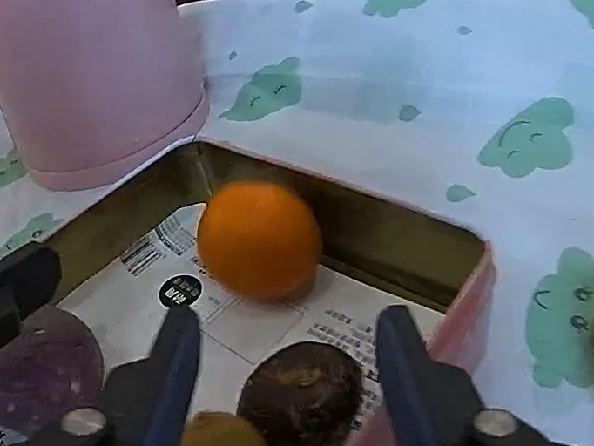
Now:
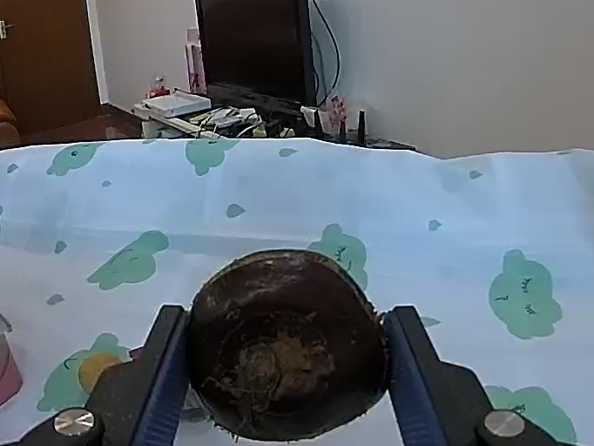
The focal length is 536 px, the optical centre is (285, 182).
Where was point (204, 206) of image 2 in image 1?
out of view
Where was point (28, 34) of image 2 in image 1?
out of view
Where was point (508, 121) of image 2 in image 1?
out of view
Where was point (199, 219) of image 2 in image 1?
out of view
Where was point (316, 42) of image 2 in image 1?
out of view
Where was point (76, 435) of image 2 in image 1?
on the gripper
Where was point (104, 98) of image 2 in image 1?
out of view
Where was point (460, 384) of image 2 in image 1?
on the gripper
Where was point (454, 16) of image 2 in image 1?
out of view
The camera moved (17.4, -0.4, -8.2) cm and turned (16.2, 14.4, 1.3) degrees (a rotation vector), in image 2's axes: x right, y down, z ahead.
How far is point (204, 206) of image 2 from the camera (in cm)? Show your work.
In image 1: out of view, so can't triangulate
Estimated depth: about 39.1 cm
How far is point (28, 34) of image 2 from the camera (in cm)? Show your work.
In image 1: out of view, so can't triangulate
Estimated depth: about 390.5 cm
